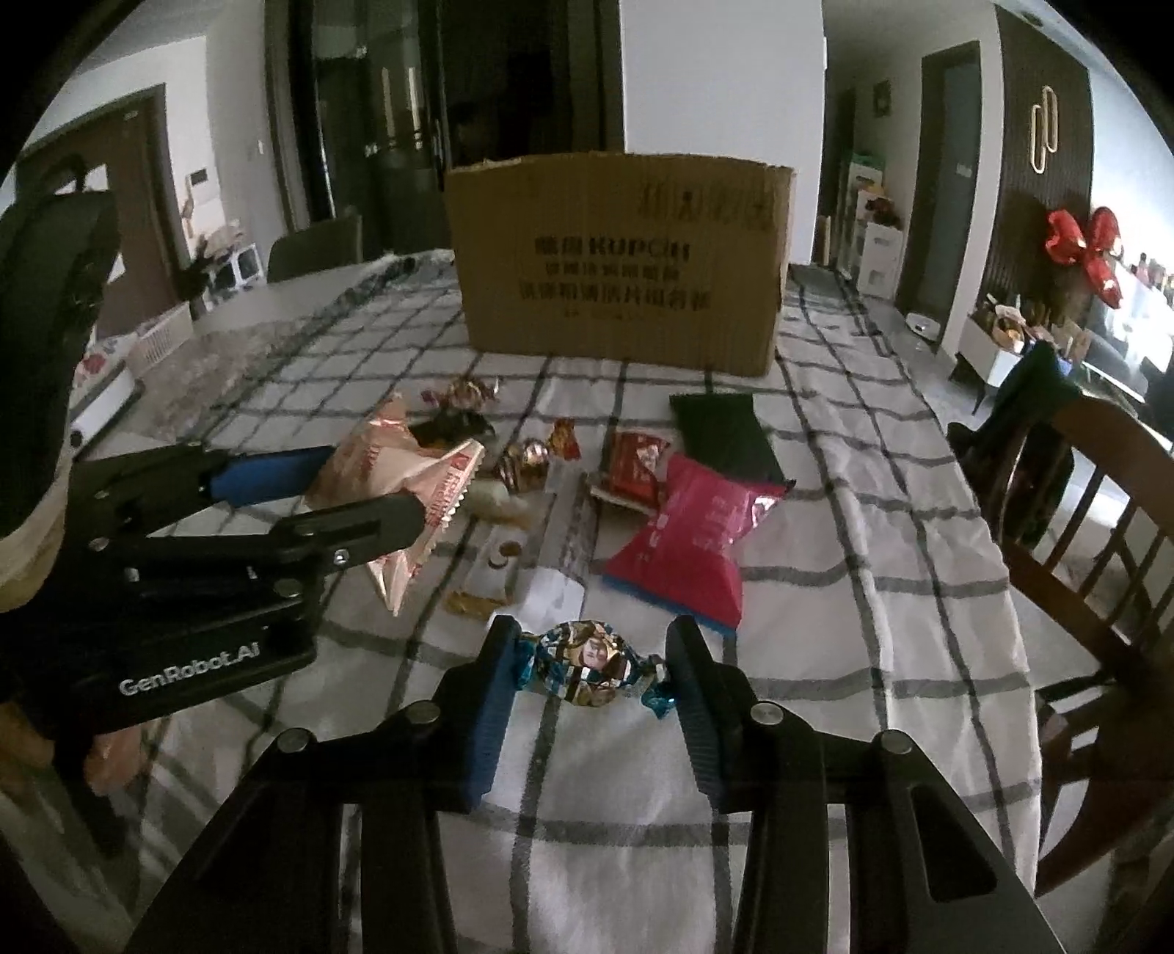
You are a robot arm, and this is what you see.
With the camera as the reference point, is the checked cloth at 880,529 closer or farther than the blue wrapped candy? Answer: Farther.
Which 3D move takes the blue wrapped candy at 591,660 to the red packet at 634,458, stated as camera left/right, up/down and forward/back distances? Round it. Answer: 2 centimetres to the right; 6 centimetres up; 11 centimetres forward.
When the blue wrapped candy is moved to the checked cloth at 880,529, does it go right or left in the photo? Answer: Right.
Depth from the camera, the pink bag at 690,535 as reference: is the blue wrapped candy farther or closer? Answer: Closer.
